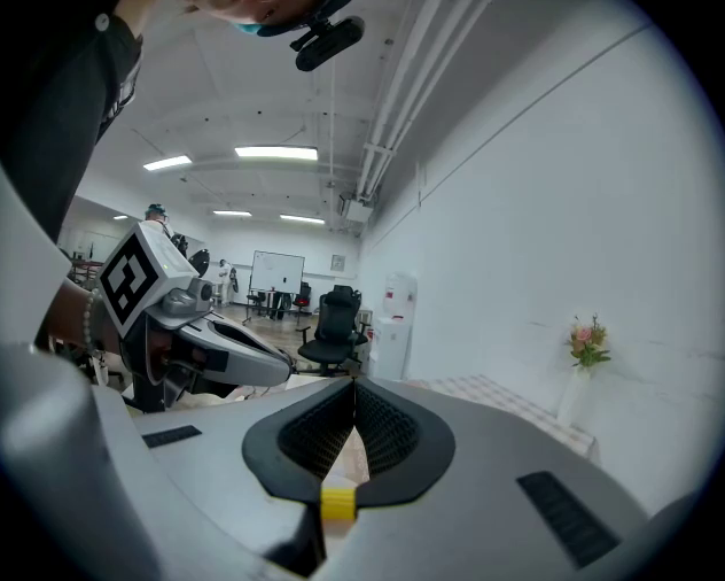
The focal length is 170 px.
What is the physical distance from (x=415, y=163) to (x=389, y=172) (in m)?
1.367

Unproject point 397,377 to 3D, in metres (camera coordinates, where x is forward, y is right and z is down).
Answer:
(1.650, 0.359, 0.891)

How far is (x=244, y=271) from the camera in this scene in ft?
15.686

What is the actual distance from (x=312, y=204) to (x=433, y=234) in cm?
399.9

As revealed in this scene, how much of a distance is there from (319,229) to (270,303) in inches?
106.80

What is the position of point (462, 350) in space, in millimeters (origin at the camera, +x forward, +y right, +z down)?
(945, 616, 372)

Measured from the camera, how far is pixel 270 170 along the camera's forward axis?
9.100ft

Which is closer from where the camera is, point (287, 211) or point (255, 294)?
point (287, 211)

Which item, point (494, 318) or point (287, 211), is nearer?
point (494, 318)

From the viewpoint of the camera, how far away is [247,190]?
12.085 ft

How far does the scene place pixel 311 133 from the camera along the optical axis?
218.4 cm

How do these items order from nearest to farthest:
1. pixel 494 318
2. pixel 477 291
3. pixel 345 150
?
pixel 494 318, pixel 477 291, pixel 345 150

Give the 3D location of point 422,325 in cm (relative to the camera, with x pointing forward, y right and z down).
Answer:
(146.7, 53.2, 31.1)

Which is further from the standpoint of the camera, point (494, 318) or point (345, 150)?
point (345, 150)

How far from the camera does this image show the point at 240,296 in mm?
4792

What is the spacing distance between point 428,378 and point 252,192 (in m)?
5.436

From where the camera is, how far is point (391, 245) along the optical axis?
2574 mm

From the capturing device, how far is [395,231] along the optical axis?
245.9cm

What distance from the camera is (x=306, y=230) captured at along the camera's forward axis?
4996 mm

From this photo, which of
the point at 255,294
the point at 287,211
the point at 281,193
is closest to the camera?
the point at 281,193

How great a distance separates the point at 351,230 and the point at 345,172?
2.099 metres

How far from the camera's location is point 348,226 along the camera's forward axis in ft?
16.231

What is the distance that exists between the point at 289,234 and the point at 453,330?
5213mm
